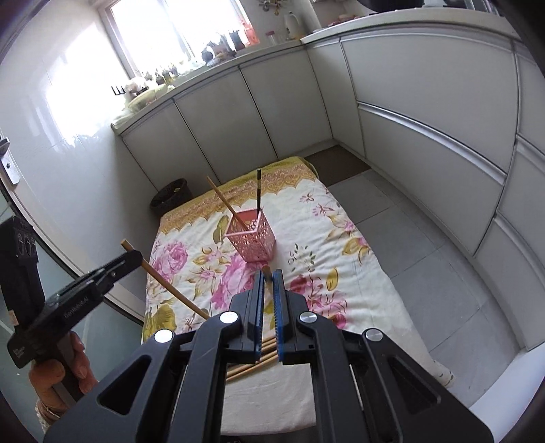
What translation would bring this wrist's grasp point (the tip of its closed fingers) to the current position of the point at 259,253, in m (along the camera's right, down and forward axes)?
(-0.021, 0.025, 0.330)

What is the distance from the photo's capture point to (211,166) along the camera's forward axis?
1.234 m

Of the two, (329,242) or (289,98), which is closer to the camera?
(329,242)

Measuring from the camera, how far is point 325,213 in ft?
1.681

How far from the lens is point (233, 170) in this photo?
4.219ft

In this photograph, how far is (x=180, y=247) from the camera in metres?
0.620

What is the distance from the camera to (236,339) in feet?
0.225

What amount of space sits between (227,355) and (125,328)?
0.669 metres

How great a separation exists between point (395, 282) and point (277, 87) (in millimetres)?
1125

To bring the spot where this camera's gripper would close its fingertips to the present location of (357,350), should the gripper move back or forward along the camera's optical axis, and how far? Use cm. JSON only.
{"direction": "back", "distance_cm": 6.9}

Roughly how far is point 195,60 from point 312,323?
6.158ft

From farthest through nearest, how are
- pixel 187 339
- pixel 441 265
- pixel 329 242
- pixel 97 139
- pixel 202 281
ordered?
pixel 97 139, pixel 441 265, pixel 202 281, pixel 329 242, pixel 187 339

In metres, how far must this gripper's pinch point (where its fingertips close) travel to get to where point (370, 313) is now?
0.265

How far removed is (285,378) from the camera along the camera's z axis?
0.275 metres

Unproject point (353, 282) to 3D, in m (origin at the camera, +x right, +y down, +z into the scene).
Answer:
(0.156, 0.105, 0.355)

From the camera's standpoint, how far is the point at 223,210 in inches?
26.61

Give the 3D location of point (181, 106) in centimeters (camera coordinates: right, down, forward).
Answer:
(-48.2, -66.1, 95.7)

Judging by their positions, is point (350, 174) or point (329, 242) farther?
point (350, 174)

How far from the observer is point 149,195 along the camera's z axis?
111.9 centimetres

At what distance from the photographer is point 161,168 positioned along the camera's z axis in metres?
1.158

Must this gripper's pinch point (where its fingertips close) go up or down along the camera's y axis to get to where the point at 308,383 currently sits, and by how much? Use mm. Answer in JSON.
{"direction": "down", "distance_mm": 210}

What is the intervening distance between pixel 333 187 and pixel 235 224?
75.6cm

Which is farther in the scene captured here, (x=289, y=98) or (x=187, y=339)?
(x=289, y=98)

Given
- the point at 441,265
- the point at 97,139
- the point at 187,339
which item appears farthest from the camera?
the point at 97,139

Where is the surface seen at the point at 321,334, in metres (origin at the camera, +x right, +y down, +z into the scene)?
(0.018, 0.038, 0.065)

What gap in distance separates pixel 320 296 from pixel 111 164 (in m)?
1.119

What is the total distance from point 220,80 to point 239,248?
977mm
